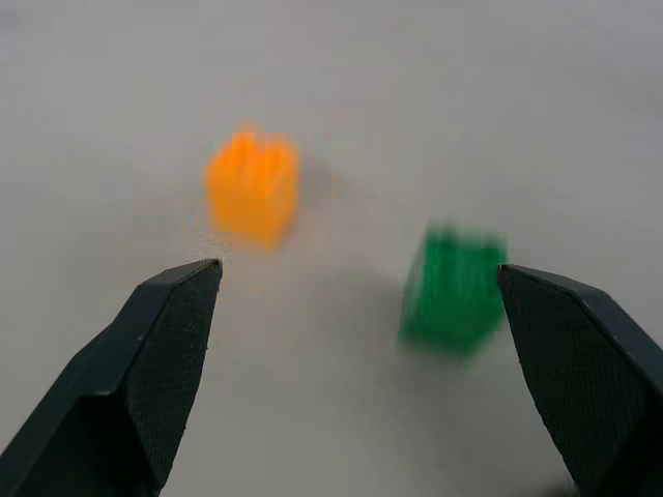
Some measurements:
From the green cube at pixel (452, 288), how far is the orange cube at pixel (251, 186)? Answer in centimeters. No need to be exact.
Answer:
9
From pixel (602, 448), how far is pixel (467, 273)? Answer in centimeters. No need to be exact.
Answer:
9
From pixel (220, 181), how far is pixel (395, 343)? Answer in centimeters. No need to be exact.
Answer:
10
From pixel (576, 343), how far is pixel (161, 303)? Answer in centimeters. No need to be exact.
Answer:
7
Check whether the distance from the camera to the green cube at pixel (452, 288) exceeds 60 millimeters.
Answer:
yes
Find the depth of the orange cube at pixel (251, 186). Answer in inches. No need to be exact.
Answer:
7
